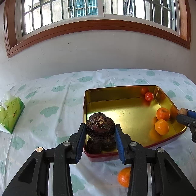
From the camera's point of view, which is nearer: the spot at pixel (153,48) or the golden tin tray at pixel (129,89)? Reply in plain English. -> Between the golden tin tray at pixel (129,89) and the spot at pixel (153,48), the nearer to the camera turns out to be the golden tin tray at pixel (129,89).
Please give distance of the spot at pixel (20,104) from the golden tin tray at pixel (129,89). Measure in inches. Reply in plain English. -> The golden tin tray at pixel (129,89) lies at a distance from the spot at pixel (20,104) of about 15.4 in.
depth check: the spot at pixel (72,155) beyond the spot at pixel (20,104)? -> No
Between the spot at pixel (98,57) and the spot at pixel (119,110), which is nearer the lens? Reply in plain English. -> Comparing the spot at pixel (119,110) with the spot at pixel (98,57), the nearer to the camera is the spot at pixel (119,110).
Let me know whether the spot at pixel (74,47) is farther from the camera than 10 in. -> Yes
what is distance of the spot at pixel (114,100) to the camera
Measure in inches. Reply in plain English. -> From the viewpoint of this photo, the spot at pixel (114,100) is 11.2 in away.
